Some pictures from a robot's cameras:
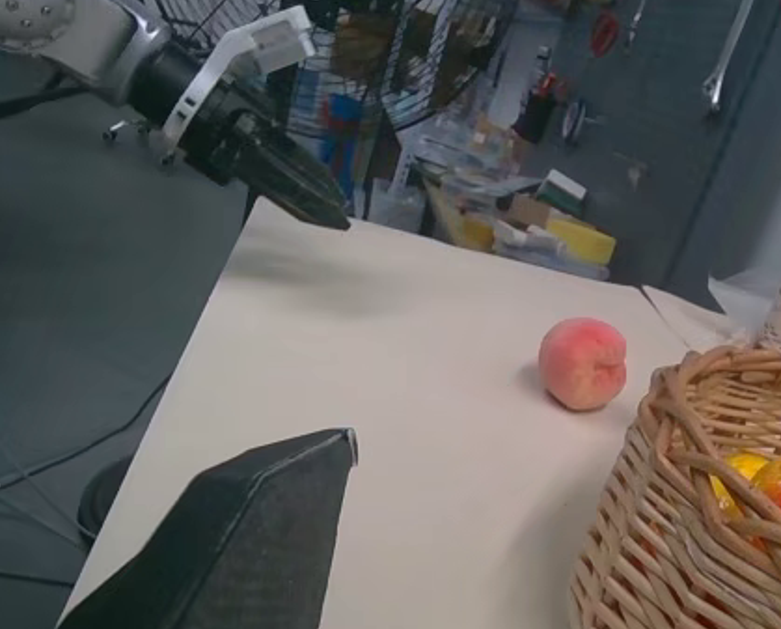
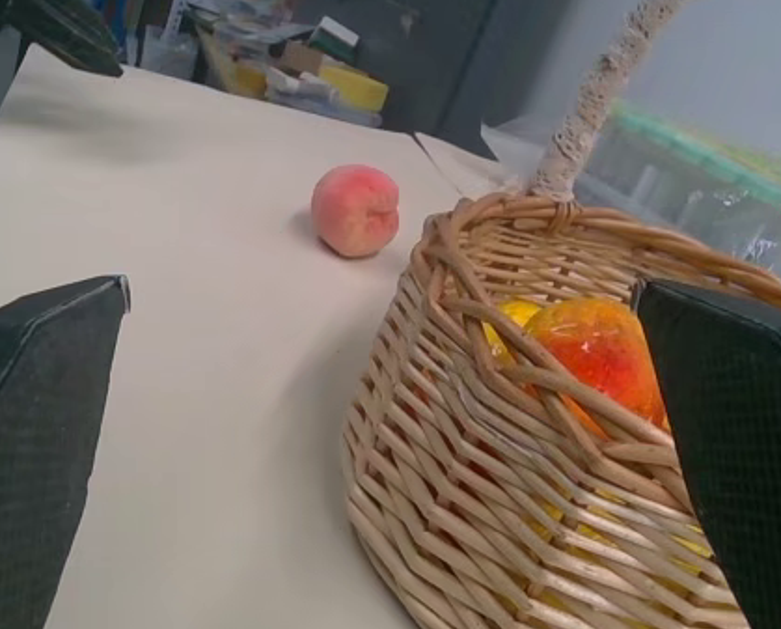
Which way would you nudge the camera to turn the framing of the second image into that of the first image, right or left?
left
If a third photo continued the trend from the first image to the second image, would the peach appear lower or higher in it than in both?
higher
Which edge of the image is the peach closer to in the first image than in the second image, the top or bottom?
bottom
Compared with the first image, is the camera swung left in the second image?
no
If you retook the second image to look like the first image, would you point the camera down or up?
up
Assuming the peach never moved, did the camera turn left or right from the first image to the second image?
right
